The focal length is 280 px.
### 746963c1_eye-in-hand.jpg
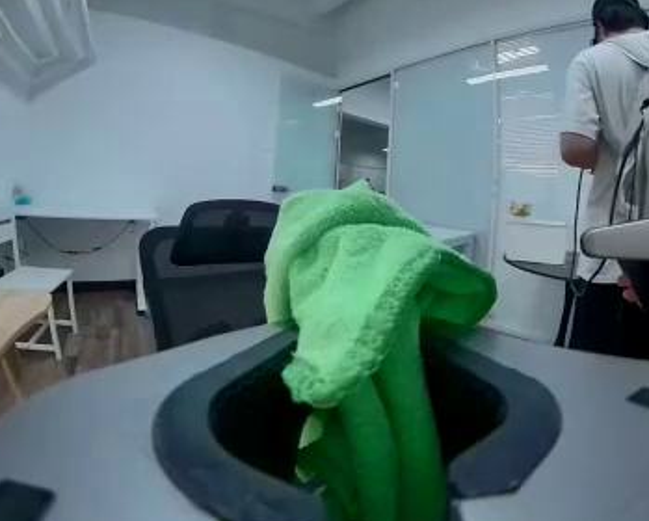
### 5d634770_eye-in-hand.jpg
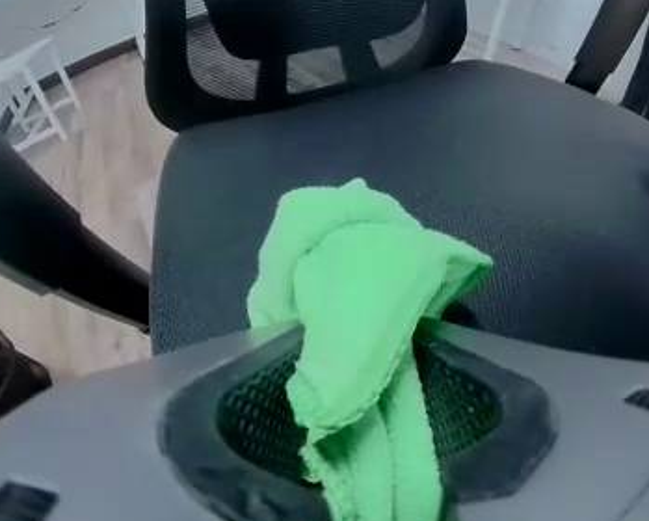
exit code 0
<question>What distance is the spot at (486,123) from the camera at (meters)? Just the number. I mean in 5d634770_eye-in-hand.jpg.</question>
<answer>0.22</answer>
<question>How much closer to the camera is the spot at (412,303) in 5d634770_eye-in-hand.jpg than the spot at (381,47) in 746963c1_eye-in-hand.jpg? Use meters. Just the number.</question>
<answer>2.60</answer>
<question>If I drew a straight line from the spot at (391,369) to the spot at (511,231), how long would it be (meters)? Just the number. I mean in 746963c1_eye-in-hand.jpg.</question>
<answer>1.70</answer>
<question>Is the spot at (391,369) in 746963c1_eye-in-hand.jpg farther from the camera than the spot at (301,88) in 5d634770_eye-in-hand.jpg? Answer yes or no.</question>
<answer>no</answer>
